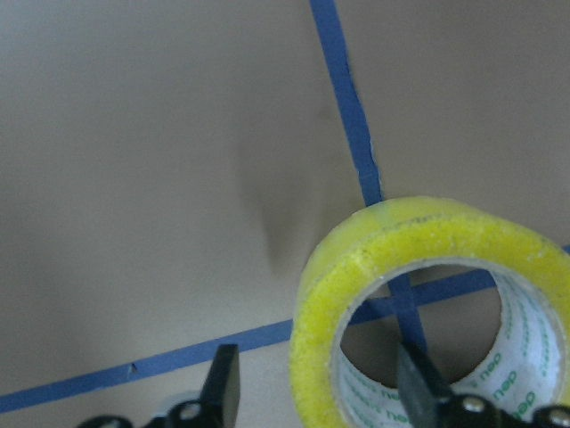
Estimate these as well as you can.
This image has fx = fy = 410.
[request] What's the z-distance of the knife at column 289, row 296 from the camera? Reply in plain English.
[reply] I can't answer that: there isn't a knife in the photo.
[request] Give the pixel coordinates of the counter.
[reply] column 134, row 178
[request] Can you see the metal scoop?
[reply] No
